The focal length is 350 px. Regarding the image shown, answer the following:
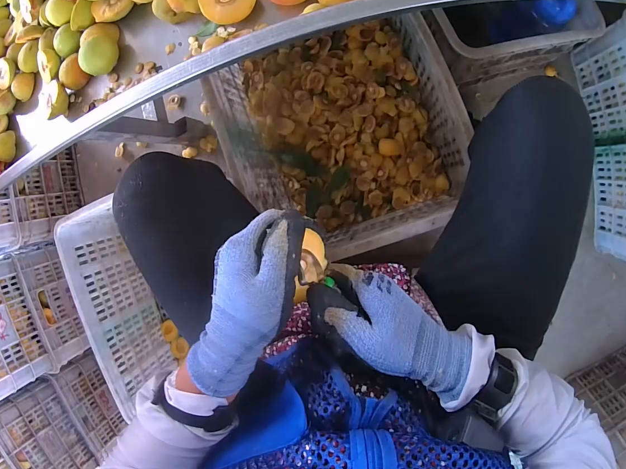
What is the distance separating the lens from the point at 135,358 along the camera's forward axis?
75.2 cm

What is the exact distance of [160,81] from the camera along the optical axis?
323 mm

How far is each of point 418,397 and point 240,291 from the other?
183 mm

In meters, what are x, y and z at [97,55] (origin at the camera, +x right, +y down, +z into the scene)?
(-0.268, -0.237, 0.338)

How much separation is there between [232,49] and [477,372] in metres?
0.368

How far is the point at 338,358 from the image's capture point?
0.275m

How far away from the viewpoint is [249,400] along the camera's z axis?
0.313 m

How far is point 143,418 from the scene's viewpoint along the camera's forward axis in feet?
0.821

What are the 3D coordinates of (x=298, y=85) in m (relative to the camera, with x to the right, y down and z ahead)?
(-0.021, -0.294, 0.639)

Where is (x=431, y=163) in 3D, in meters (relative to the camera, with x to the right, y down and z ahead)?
(0.240, -0.138, 0.652)

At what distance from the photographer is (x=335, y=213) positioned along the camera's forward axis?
0.703 metres

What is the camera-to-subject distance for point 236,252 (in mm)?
250

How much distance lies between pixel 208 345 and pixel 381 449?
0.150 m

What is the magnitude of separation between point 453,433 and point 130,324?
0.803m

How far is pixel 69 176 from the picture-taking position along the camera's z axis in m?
0.852

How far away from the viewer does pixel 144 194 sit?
360mm

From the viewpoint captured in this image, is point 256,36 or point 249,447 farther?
point 256,36

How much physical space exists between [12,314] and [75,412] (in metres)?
0.376

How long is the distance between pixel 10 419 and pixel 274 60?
108.7cm

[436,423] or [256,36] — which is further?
[256,36]

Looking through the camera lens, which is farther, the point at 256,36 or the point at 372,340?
the point at 256,36
